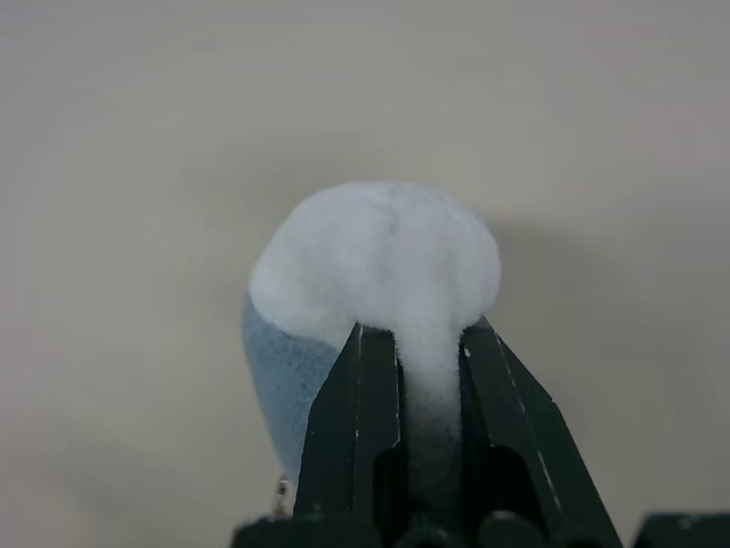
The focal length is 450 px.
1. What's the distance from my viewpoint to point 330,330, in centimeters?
9.3 cm.
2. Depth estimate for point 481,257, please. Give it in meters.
0.089 m.
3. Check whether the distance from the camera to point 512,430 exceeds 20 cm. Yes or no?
No.
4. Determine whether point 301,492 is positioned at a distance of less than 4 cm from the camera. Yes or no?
No.
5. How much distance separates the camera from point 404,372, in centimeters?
7.2 cm.
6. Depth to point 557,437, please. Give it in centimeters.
6.3 cm.
